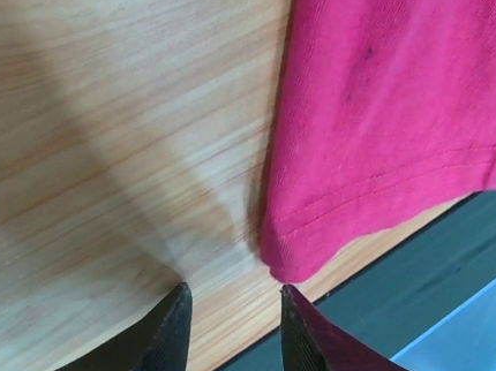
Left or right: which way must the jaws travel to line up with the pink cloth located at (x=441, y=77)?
right
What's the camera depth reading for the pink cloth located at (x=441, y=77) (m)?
0.144
